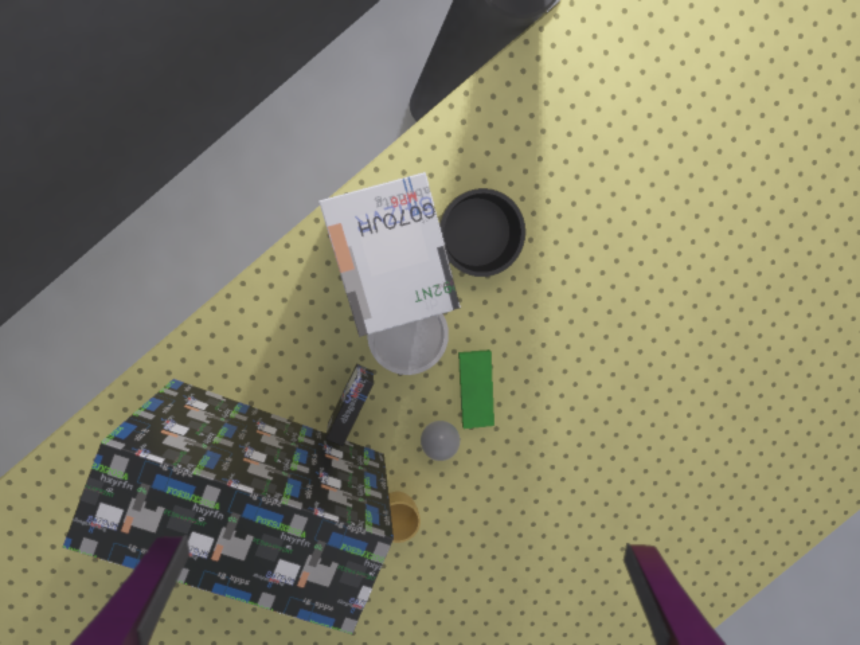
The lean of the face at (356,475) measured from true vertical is 0 degrees.
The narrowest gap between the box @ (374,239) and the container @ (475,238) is 1.9 cm.
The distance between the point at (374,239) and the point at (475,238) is 24.2 cm.
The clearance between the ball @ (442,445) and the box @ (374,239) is 14.4 cm.
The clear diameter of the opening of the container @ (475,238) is 7.6 cm.
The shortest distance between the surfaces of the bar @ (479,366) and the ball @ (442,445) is 0.9 cm.
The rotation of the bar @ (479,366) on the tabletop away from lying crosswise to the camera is 87 degrees.
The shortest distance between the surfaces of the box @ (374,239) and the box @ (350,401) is 6.9 cm.
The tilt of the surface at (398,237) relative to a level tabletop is 0 degrees.
